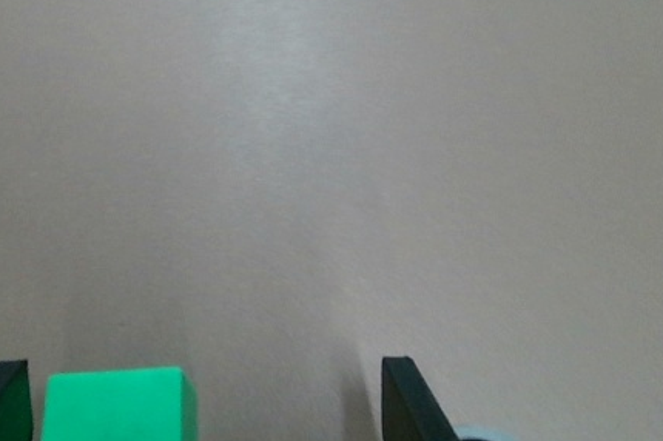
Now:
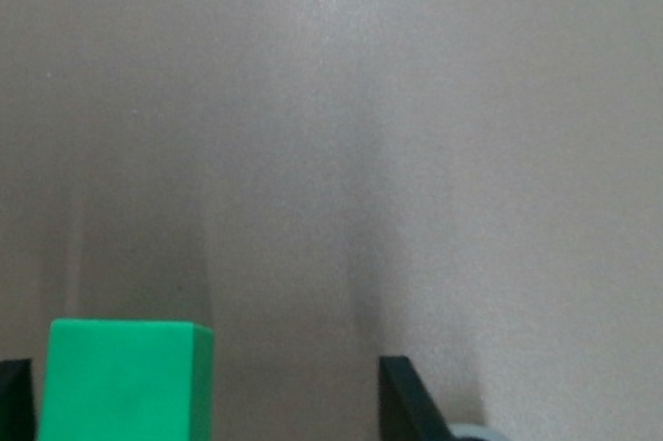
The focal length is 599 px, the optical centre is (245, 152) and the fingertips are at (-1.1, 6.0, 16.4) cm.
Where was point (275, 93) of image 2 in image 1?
[240, 174]
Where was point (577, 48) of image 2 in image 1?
[489, 116]
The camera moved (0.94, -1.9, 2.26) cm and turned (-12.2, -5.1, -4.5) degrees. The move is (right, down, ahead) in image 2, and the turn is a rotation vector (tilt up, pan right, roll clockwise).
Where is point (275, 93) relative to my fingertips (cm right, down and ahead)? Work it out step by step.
Same point in image 1: (240, 174)
Lens distortion: small
Without the rotation = (240, 174) rotated by (12.2, 5.1, 4.5) degrees = (297, 47)
Disparity in y = 47 - 93 = -46 px
Pixels from centre = 47 - 152 = -105 px
Depth = (focal length · move down - pixels from centre · move ahead) / disparity = (599 · (-1.9) - (-105) · 2.26) / (-46) = (-1138.1 - (-237.3)) / (-46) = -900.8 / (-46) = 19.6 cm
Right of the camera = (x - centre x) · depth / focal length = (275 - 245) · 19.6 / 599 = 1.0 cm
Down from the camera = (y - centre y) · depth / focal length = (93 - 152) · 19.6 / 599 = -1.9 cm
From the fingertips = (right, down, depth) - fingertips = (1.0, -1.9, 19.6) - (-1.1, 6.0, 16.4) = (2.1, -7.9, 3.2) cm
Between the fingers? no
